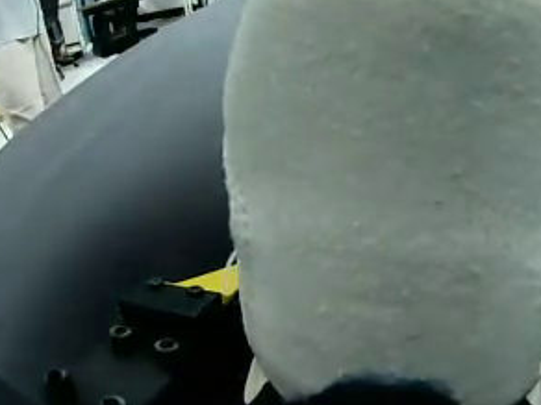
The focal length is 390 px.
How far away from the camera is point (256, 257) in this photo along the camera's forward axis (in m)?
0.070

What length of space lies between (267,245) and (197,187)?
0.159 metres

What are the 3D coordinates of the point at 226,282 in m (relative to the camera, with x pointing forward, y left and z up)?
(0.106, 0.013, -0.022)

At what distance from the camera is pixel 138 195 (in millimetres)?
227

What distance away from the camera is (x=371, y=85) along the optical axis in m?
0.053

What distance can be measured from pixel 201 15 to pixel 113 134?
458mm

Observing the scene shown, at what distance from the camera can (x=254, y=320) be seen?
0.076 metres

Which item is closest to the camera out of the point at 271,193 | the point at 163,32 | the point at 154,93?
the point at 271,193

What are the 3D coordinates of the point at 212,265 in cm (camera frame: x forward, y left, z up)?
(17.2, 2.7, -2.8)

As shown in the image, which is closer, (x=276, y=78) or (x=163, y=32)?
(x=276, y=78)

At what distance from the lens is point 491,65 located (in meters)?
0.046

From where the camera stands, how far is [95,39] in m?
2.760

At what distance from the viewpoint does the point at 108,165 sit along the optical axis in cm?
26.2

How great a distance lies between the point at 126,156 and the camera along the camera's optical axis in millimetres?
267

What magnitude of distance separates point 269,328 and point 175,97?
11.99 inches

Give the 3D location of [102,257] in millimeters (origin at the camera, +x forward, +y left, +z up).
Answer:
(189, 89, -31)

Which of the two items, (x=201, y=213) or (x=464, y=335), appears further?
(x=201, y=213)

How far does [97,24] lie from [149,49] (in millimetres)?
2751

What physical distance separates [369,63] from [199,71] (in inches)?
14.36

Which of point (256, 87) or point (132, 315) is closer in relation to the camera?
point (256, 87)

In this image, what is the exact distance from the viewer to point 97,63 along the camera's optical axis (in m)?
3.592

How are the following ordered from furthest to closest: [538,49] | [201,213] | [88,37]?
[88,37], [201,213], [538,49]

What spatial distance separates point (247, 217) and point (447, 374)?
0.044 meters
